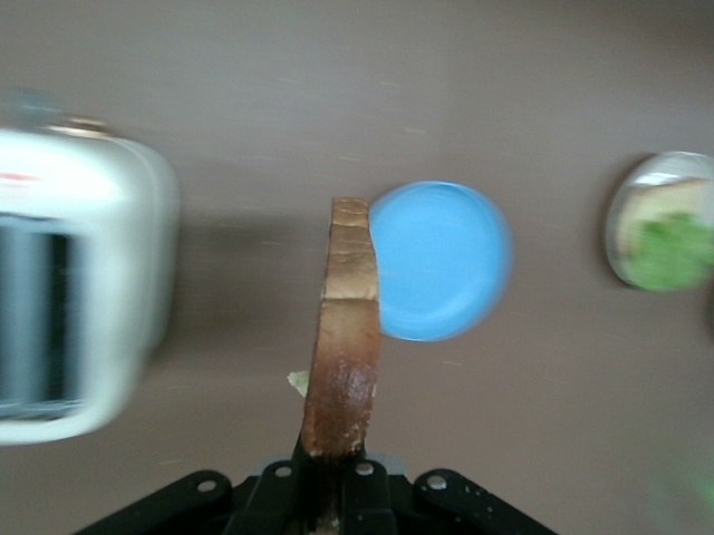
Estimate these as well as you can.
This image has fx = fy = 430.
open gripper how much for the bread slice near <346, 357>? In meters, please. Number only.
0.018

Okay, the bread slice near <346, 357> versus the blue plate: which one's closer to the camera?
bread slice

